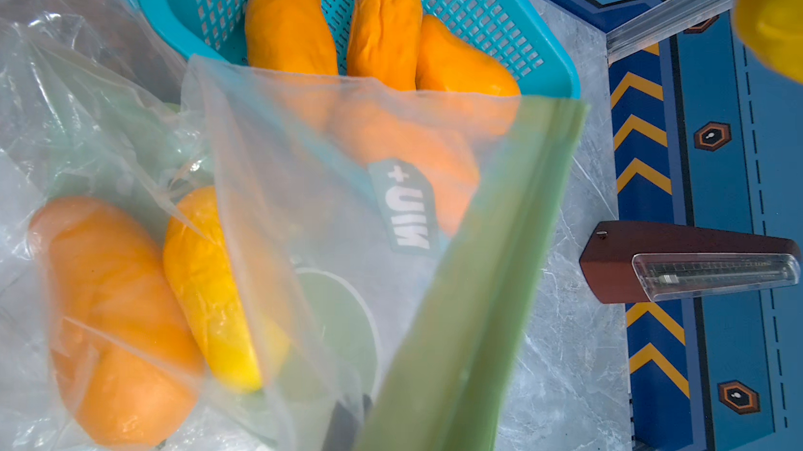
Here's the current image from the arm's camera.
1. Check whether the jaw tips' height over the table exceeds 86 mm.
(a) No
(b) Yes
(b) Yes
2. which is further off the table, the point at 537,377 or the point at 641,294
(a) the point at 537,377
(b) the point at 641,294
(b) the point at 641,294
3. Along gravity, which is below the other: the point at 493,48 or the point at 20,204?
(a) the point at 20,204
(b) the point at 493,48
(a) the point at 20,204
